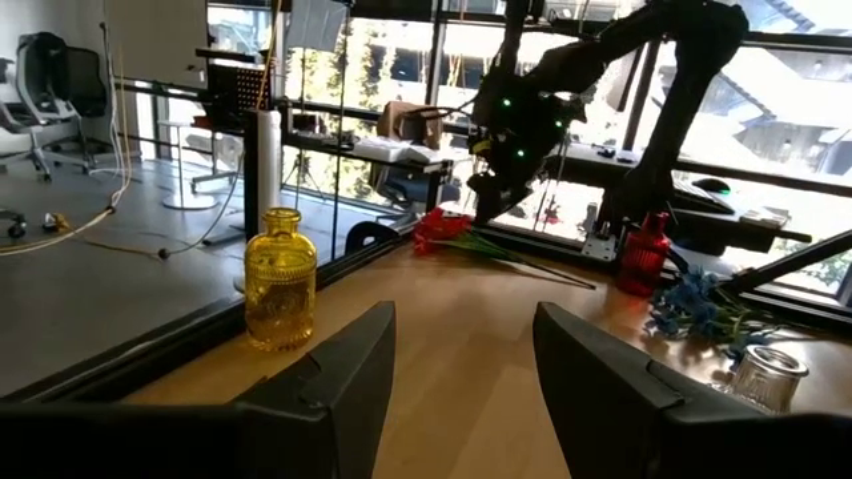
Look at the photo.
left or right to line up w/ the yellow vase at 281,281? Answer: Relative to the gripper, the yellow vase at 281,281 is on the left.
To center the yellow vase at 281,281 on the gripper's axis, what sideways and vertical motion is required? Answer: The sideways and vertical offset from the gripper's axis to the yellow vase at 281,281 is 5.5 inches left and 4.0 inches down.
